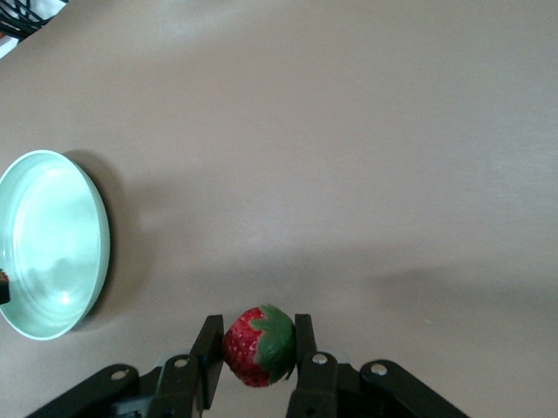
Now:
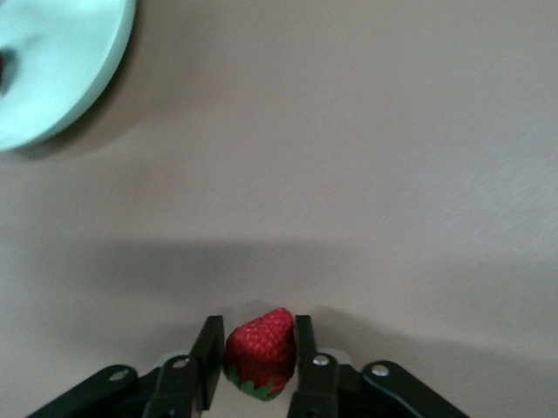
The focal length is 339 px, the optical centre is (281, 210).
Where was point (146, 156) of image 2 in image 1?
[136, 321]
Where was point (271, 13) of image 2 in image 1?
[186, 215]
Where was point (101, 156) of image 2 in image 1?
[111, 324]
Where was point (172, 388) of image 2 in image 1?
on the gripper
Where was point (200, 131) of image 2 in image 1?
[164, 300]
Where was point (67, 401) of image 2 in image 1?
on the gripper
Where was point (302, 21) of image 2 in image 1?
[205, 219]
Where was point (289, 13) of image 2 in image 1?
[196, 214]
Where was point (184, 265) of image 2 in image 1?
hidden
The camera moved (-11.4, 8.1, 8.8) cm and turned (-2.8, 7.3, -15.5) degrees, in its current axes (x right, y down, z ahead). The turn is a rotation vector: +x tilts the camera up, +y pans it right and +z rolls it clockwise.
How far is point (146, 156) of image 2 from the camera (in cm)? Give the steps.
In image 1: (136, 321)
Lens distortion: small
With the camera's turn undone = (136, 321) rotated by (2.8, -7.3, 15.5) degrees = (60, 259)
Parallax in y = 259 - 156 = 103 px
Pixels from centre = 259 - 210 = 49 px
Depth = (focal length × move down - pixels from centre × move ahead) / parallax = (339 × 8.1 - 49 × 8.8) / 103 = (2745.9 - 431.2) / 103 = 2314.7 / 103 = 22.5 cm
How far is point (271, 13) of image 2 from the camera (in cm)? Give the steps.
In image 1: (186, 215)
Lens distortion: small
With the camera's turn undone = (186, 215) rotated by (2.8, -7.3, 15.5) degrees = (142, 166)
Parallax in y = 166 - 13 = 153 px
Pixels from centre = 166 - 210 = -44 px
Depth = (focal length × move down - pixels from centre × move ahead) / parallax = (339 × 8.1 - (-44) × 8.8) / 153 = (2745.9 - (-387.2)) / 153 = 3133.1 / 153 = 20.5 cm
